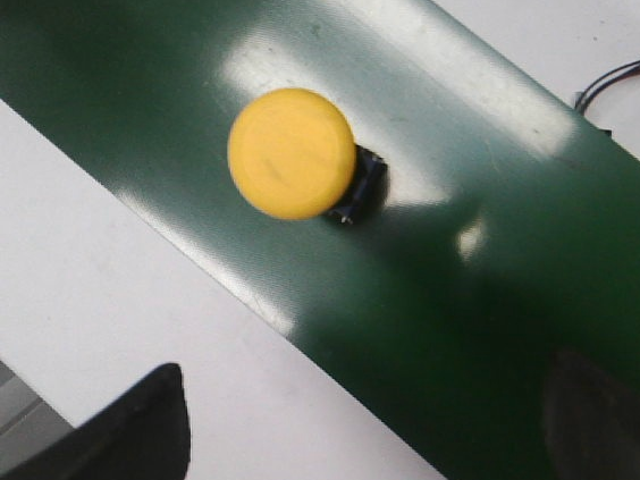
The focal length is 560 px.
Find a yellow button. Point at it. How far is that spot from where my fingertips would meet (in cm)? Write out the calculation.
Where the fingertips would meet: at (374, 401), depth ≈ 11.7 cm
Yellow button: at (291, 150), depth ≈ 16.2 cm
Forward = object depth - fingertip depth = 16.2 - 11.7 = 4.5 cm
Right of the fingertips ≈ -2.3 cm
Down from the fingertips ≈ -6.0 cm
Distance = sqrt(forward^2 + right^2 + down^2) = sqrt(4.5^2 + (-2.3)^2 + (-6.0)^2) = 7.8 cm
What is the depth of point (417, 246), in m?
0.230
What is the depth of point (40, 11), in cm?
24.7
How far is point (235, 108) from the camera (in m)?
0.237
